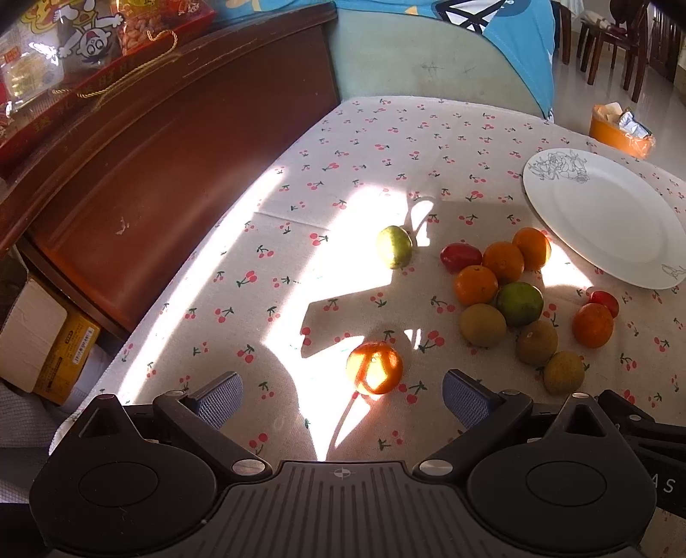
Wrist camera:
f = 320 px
pixel [93, 358] depth value ... 339mm.
foreground pick, pixel [242, 248] vs pixel [476, 487] ... Pixel [476, 487].
d(pixel [242, 248], pixel [93, 358]) ... 290mm.
3D distance between pixel [313, 209] and pixel [412, 27] ... 307mm.
pixel [476, 487]–pixel [432, 204] distance ... 260mm.
measured depth of pixel [412, 27] ... 309mm.
measured depth of pixel [278, 225] ... 288mm.
camera range to pixel [313, 209] ... 292mm.
